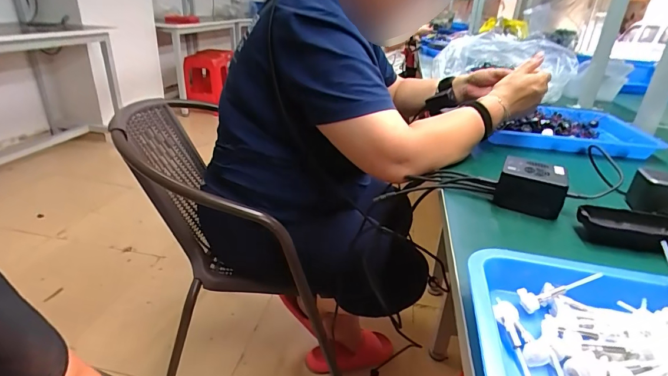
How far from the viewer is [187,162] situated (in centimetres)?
103.9

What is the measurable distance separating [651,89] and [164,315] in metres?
1.580

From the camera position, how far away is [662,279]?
32.1 cm

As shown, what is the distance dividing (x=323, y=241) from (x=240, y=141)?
281 mm

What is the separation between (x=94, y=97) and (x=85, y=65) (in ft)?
0.645

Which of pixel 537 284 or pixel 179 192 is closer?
pixel 537 284

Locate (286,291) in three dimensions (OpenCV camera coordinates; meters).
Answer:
(-0.106, 0.231, 0.852)

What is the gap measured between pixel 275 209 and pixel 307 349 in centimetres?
61.6

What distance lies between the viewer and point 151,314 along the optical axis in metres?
1.418

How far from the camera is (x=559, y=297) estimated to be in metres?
0.312

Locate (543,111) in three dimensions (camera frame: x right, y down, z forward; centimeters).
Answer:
(48.1, -17.5, 87.7)

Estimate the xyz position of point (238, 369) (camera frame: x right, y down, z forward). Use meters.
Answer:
(-0.280, 0.534, 1.123)

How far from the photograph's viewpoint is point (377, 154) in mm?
644

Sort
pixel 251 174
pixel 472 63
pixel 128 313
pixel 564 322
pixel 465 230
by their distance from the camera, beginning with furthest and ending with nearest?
pixel 128 313
pixel 472 63
pixel 251 174
pixel 465 230
pixel 564 322

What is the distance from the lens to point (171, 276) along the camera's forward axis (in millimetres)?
1524

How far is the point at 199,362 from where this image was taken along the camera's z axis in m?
1.119

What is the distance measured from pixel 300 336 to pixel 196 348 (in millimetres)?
321

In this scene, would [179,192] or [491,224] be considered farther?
[179,192]

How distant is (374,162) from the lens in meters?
0.668

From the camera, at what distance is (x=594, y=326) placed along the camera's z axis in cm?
27.9

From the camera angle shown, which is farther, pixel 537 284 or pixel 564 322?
pixel 537 284

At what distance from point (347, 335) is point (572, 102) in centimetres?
100.0

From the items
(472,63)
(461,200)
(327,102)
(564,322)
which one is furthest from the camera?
(472,63)
